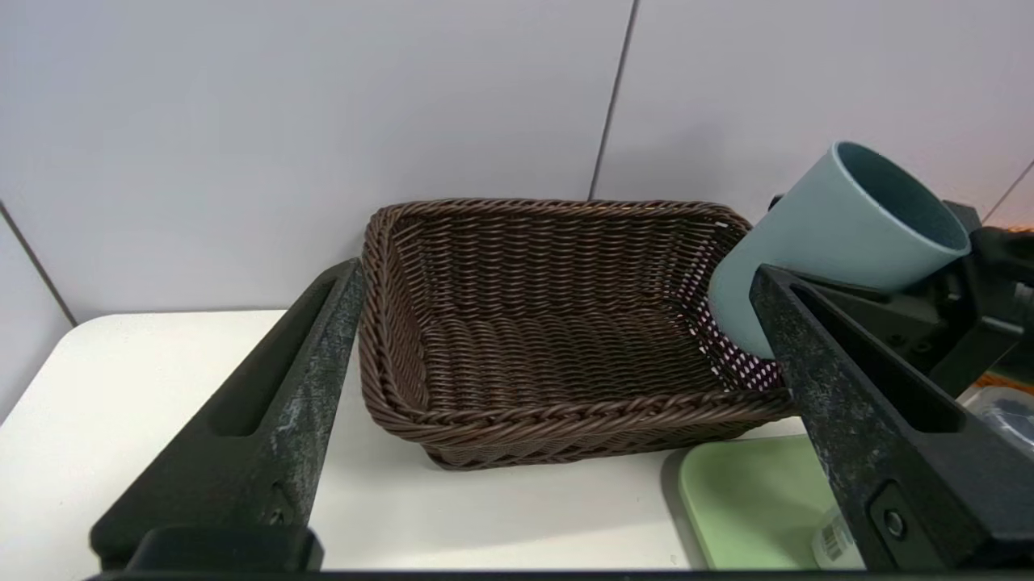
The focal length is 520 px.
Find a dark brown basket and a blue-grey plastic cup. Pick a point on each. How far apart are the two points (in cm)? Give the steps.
Dark brown basket: at (547, 353), depth ≈ 41.2 cm
Blue-grey plastic cup: at (859, 228), depth ≈ 21.9 cm
Offset across the image ≈ 14.2 cm
Depth offset = 41.2 − 21.9 = 19.3 cm
Distance = √(offset across the image² + depth offset²) = √(14.2² + 19.3²) = 24.0 cm
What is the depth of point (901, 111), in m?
0.40
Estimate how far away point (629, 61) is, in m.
0.34
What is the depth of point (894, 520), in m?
0.08
